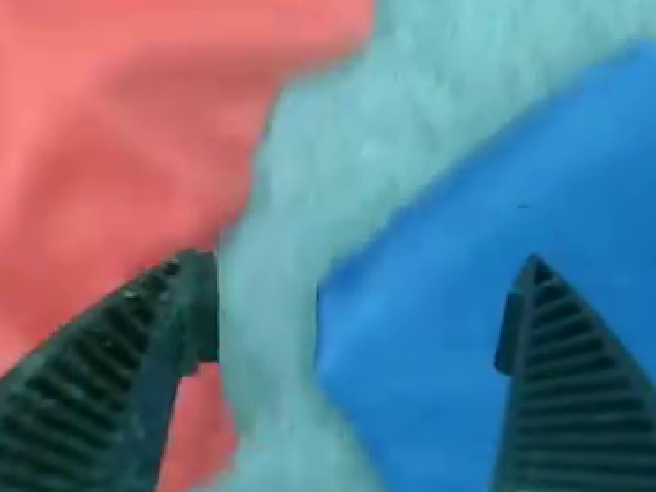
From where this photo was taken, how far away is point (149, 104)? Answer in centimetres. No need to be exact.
23
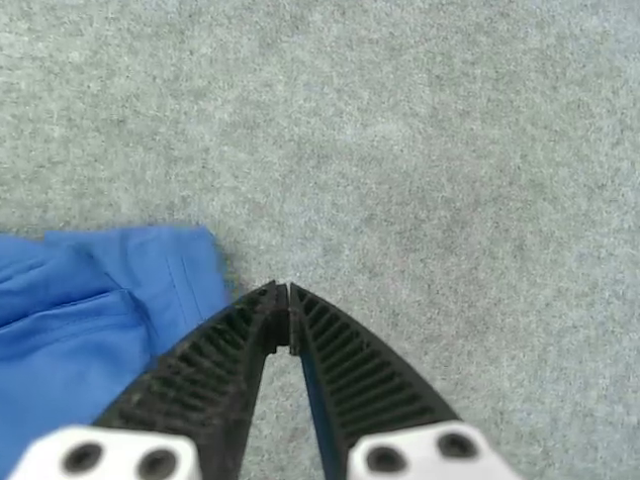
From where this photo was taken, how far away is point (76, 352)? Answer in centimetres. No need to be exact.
21
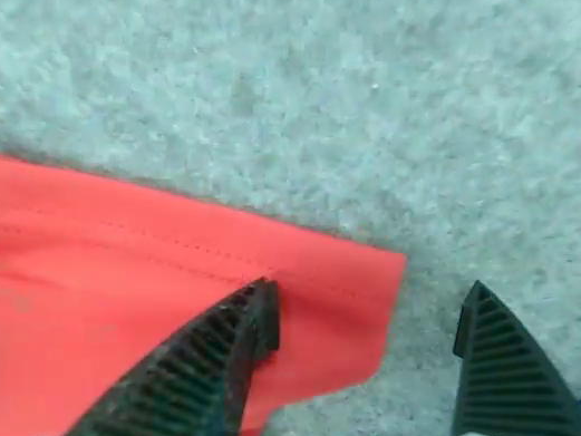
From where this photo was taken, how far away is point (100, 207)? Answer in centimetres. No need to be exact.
12
